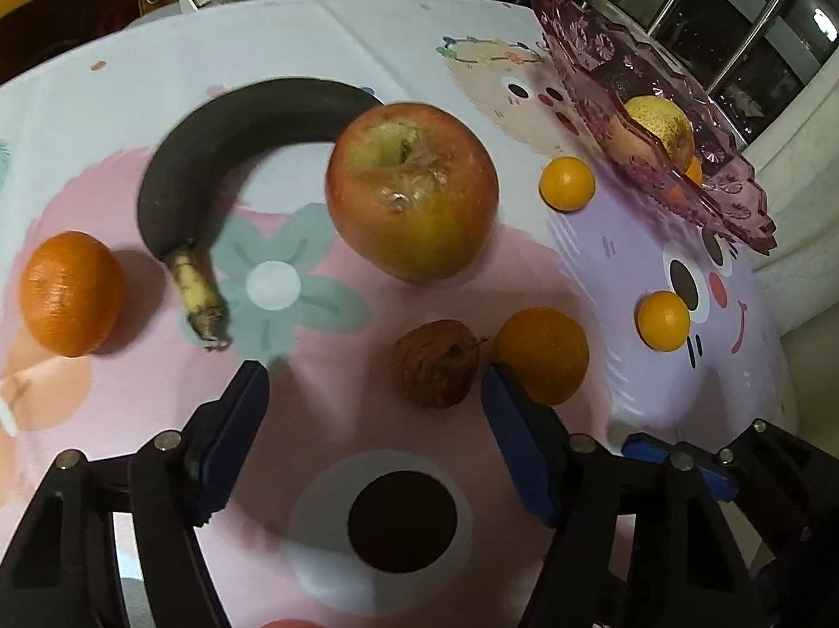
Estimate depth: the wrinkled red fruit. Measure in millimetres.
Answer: Approx. 116 mm
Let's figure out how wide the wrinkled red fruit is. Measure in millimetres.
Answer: Approx. 29 mm
